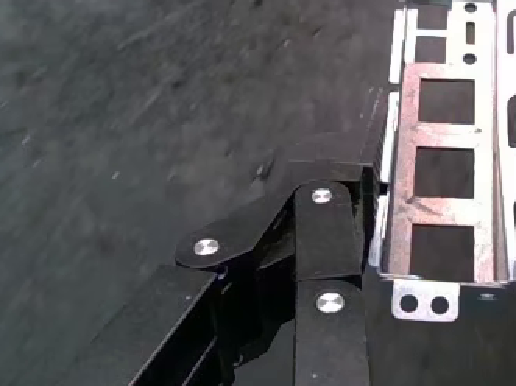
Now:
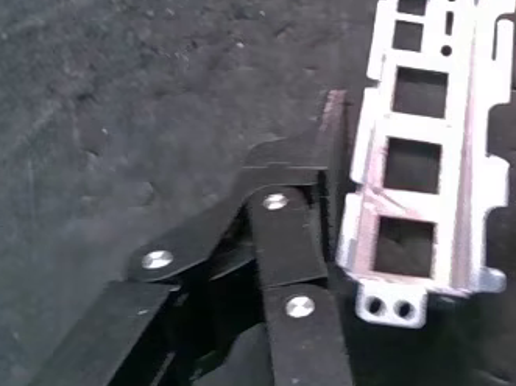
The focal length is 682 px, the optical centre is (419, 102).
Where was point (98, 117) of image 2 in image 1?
[189, 98]
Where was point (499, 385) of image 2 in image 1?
hidden
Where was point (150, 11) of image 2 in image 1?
[221, 23]
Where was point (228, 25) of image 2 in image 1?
[277, 29]
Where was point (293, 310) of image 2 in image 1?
on the gripper
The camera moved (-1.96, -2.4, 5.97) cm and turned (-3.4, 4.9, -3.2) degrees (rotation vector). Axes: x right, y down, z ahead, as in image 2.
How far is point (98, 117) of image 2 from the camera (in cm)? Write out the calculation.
In image 1: (189, 98)
Lens distortion: small
Without the rotation = (189, 98) rotated by (3.4, -4.9, 3.2) degrees = (123, 42)
Disparity in y = 42 - 117 = -75 px
Pixels from centre = 42 - 102 = -60 px
Depth = (focal length * move down - pixels from centre * move ahead) / disparity = (682 * (-2.4) - (-60) * 5.97) / (-75) = (-1636.8 - (-358.2)) / (-75) = -1278.6 / (-75) = 17.0 cm
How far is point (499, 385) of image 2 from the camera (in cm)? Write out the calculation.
In image 1: hidden, so can't triangulate
Depth by eye ~ 15.6 cm
